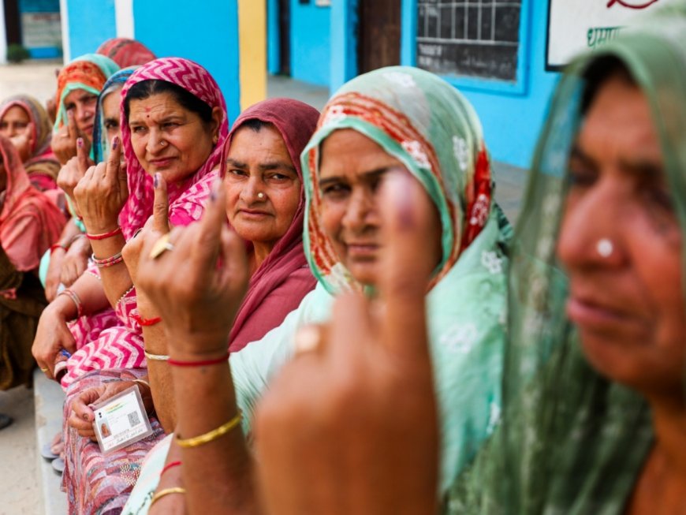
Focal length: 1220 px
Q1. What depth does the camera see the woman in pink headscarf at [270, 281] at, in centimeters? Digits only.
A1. 172.0

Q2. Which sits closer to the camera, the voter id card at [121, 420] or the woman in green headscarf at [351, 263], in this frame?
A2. woman in green headscarf

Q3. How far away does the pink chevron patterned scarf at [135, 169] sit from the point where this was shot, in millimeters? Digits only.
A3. 2189

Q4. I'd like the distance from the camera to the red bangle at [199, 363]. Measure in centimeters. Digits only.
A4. 124.8

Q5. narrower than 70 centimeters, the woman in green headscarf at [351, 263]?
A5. yes

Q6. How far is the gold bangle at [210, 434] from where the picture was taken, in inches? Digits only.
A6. 49.8

